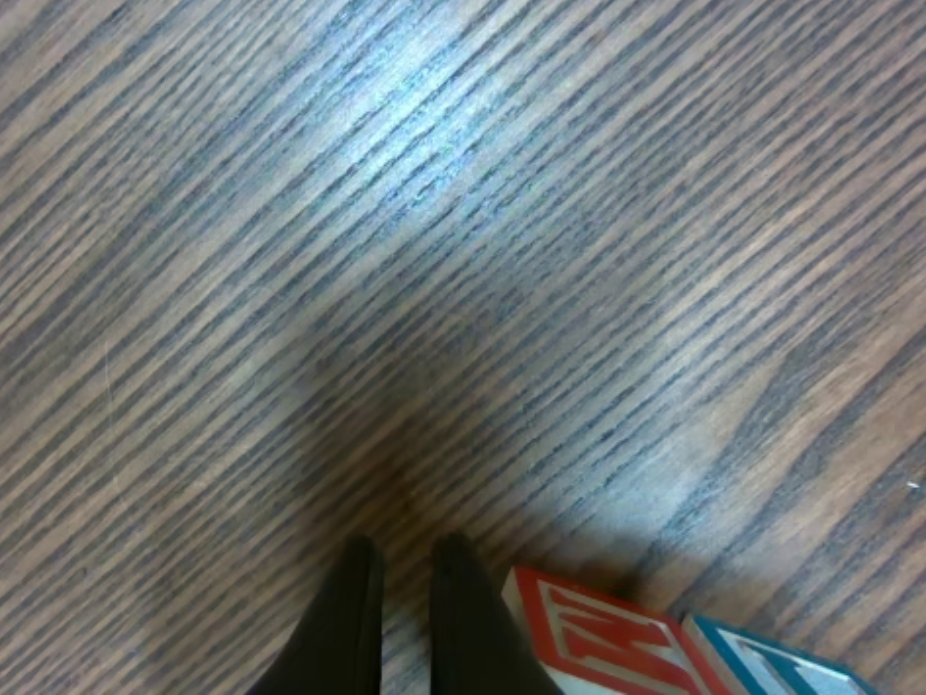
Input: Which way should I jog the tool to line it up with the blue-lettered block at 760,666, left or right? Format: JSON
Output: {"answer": "right"}
